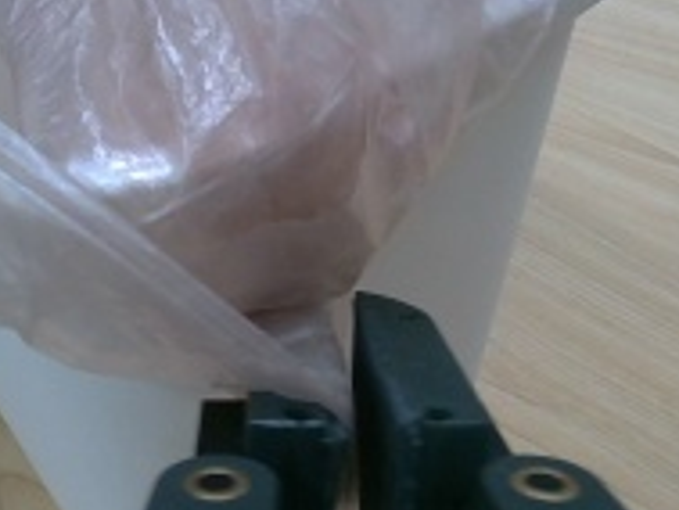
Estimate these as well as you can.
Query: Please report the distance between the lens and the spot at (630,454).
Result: approx. 23.5 cm
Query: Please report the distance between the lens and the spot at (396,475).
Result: approx. 7.6 cm
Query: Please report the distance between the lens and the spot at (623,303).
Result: approx. 28.1 cm
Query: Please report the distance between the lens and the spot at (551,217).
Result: approx. 31.6 cm
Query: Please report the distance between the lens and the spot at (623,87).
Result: approx. 38.5 cm
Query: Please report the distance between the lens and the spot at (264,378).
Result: approx. 8.8 cm
